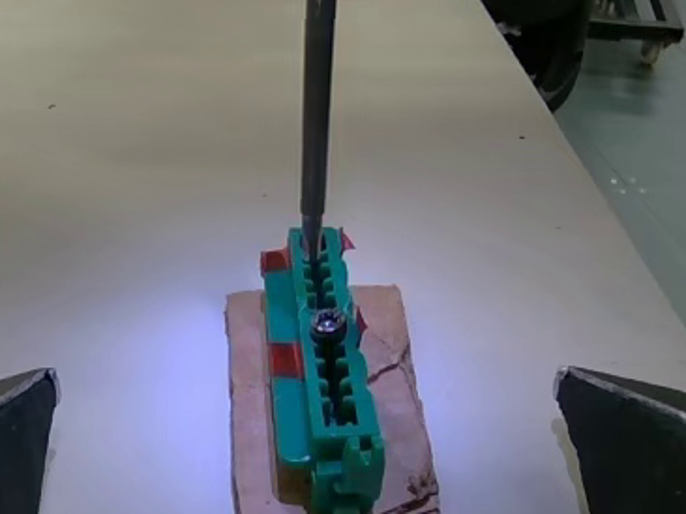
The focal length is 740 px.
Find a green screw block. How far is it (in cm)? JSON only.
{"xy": [323, 409], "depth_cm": 9.1}
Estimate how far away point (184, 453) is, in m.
0.106
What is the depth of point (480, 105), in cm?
17.7
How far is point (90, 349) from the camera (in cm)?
12.0
